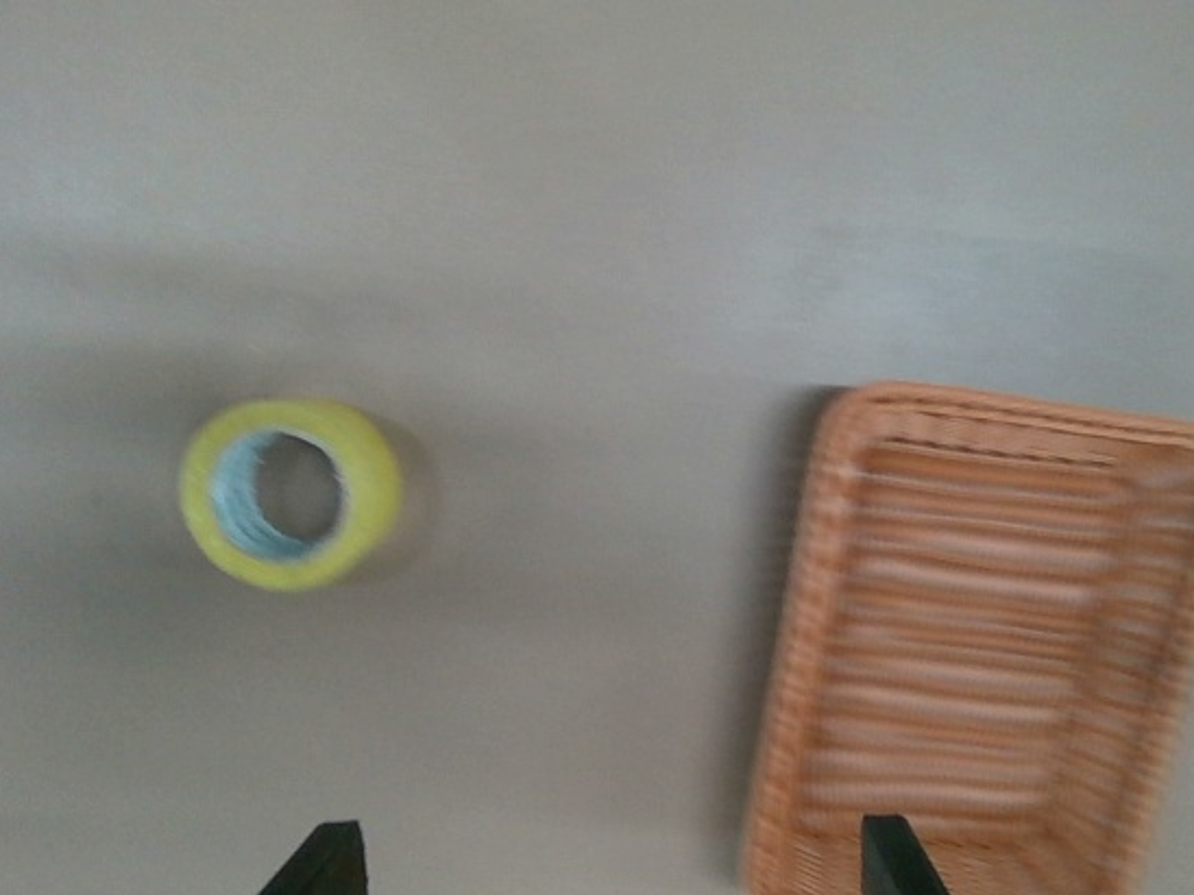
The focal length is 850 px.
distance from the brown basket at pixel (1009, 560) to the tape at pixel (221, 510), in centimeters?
47.7 centimeters
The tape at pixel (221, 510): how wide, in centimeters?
12.2 centimeters
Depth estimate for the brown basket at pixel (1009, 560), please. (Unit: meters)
0.532 meters
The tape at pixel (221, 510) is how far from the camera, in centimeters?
48.3 centimeters
